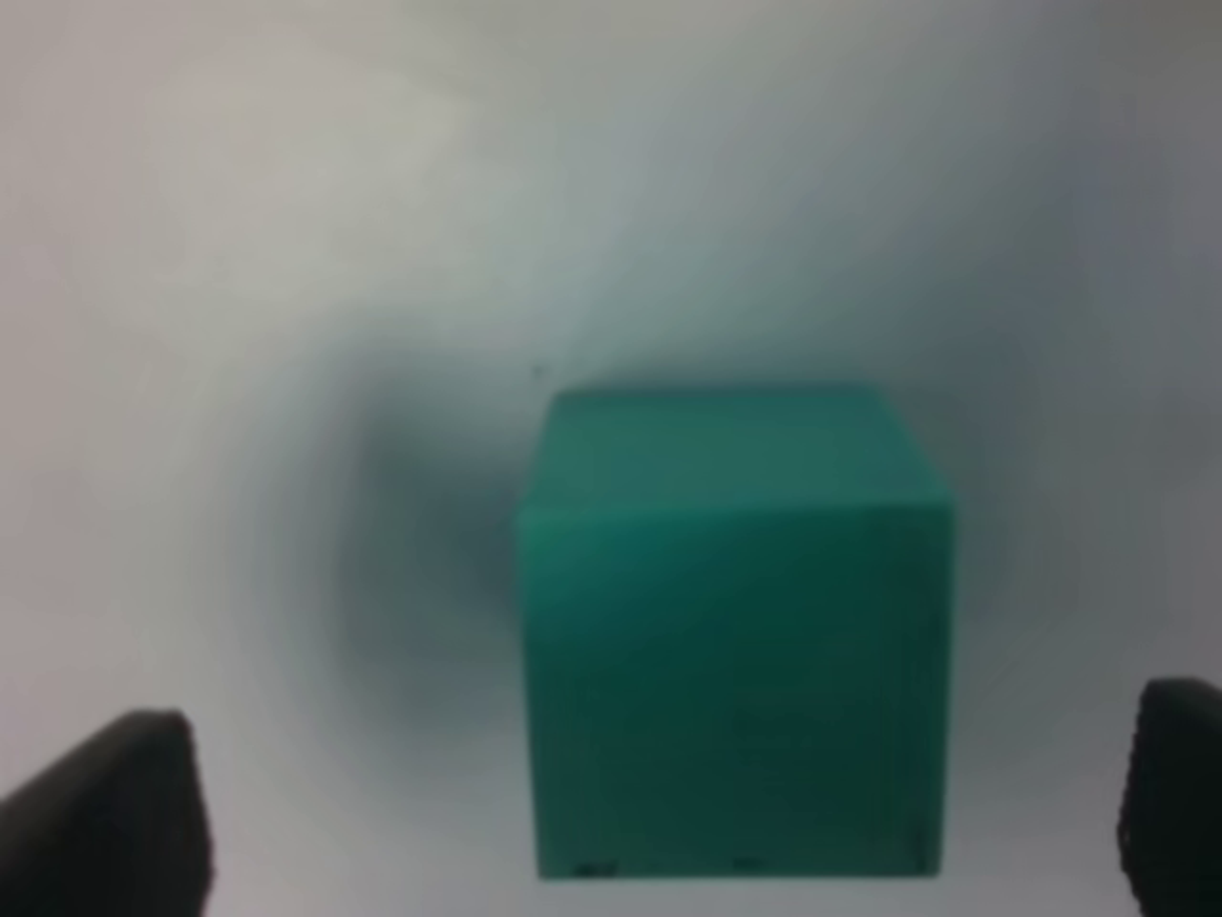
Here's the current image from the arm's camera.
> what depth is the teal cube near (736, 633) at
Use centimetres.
Approximately 10.5 cm.
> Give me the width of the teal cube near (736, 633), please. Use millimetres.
Approximately 38 mm.
